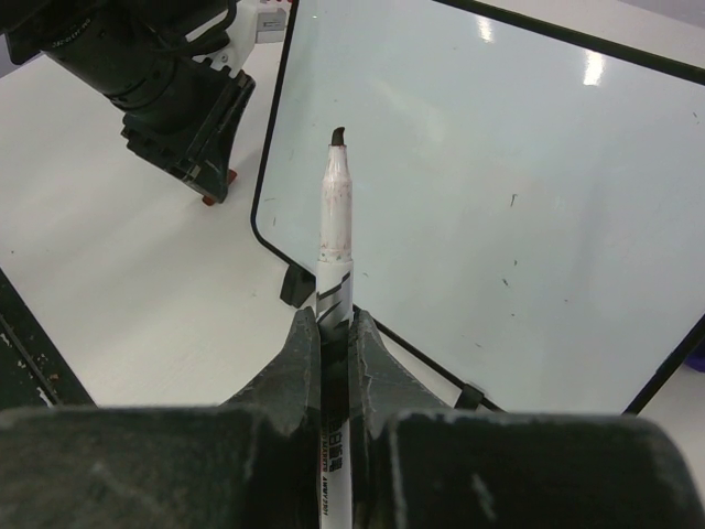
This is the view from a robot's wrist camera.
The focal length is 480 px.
How far back from the lens is point (534, 278) (centimeters)? A rough figure will do. Say it as you would aloud. -> Twenty-six centimetres.
How far back from the lens is point (621, 187) (centimeters)? A rough figure will do. Say it as you would aloud. -> Twenty-three centimetres.
How far back from the lens is point (264, 238) (centimeters)? A rough figure will do. Say it as you would aloud. -> Thirty-nine centimetres.
How far back from the lens is point (218, 265) (centimeters)? A rough figure will do. Say it as you would aloud. -> Forty-one centimetres.
